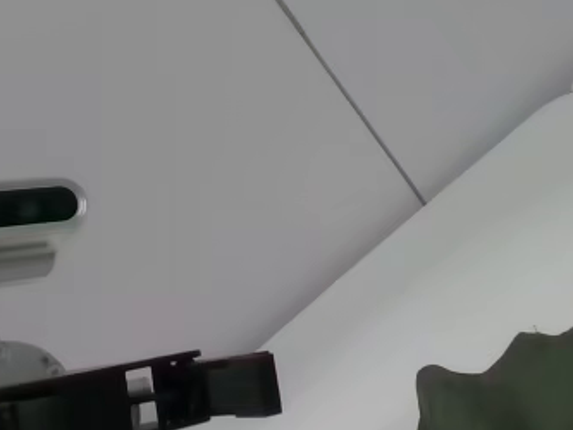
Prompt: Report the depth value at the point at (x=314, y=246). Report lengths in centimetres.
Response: 93.2 cm

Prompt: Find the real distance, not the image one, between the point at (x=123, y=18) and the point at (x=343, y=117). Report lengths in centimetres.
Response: 21.0 cm

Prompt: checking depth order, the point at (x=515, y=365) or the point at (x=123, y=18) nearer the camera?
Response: the point at (x=515, y=365)

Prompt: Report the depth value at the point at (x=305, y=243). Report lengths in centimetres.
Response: 93.0 cm

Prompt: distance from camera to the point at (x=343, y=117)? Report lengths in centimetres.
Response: 92.8 cm

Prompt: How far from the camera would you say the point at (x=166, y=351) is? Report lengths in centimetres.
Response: 90.7 cm

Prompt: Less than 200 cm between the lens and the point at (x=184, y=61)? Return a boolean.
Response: true

